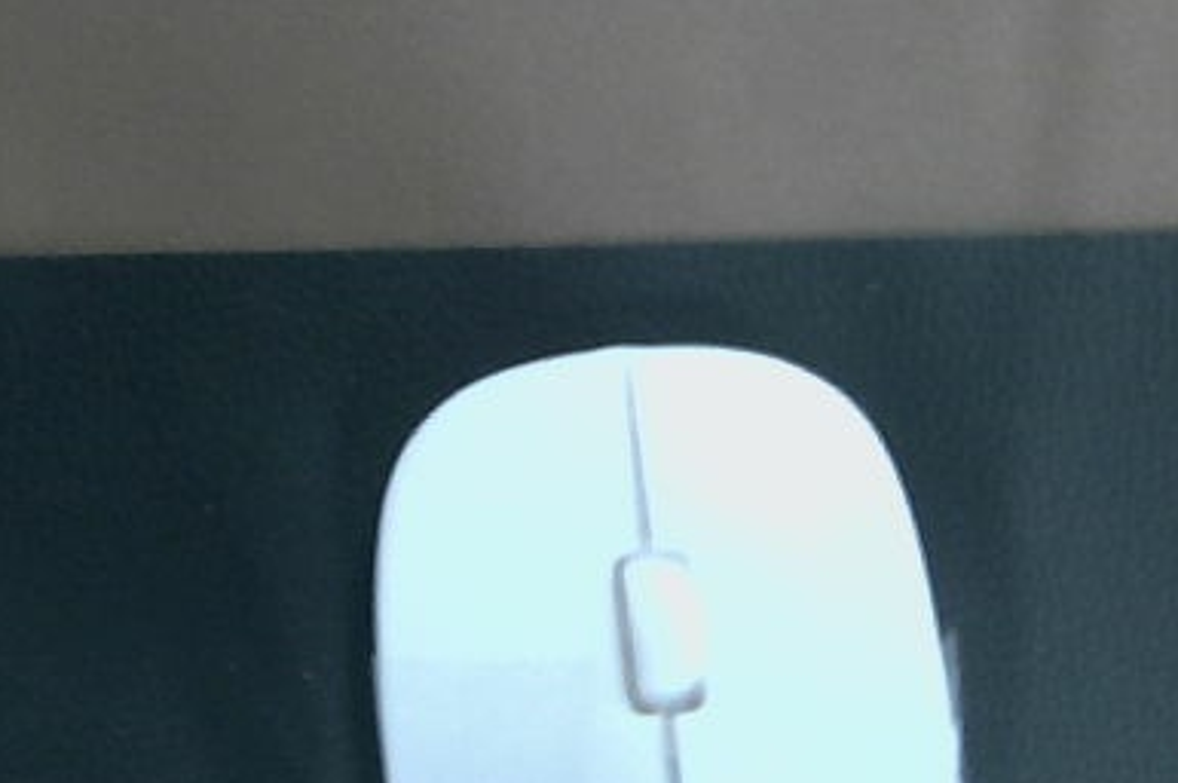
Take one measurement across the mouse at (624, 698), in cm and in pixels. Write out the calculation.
Physical size ≈ 6.2 cm
Edge pixels: (377, 723), (943, 666)
Size in the image = √((943 - 377)² + (723 - 666)²) = 569 px
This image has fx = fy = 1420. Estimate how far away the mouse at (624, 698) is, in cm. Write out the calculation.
Depth = focal length · physical size / size in the image = 1420 · 6.2 / 569 = 15.5 cm
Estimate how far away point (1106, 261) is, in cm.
15.9
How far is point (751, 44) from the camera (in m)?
0.156
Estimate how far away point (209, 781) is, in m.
0.167
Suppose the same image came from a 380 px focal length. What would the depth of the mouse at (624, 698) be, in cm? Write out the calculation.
Depth = focal length · physical size / size in the image = 380 · 6.2 / 569 = 4.1 cm
